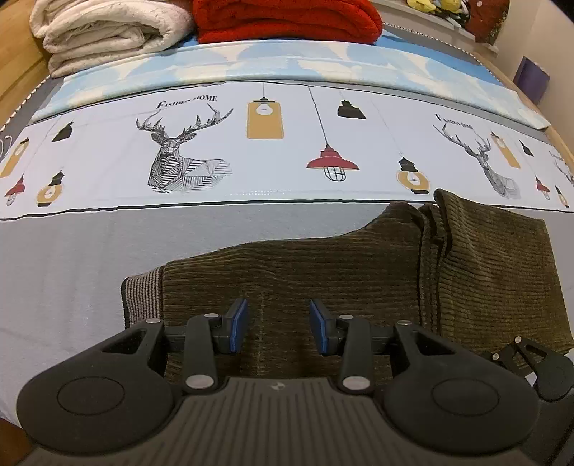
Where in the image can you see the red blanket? [287, 18]
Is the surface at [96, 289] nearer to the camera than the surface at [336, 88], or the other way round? the surface at [96, 289]
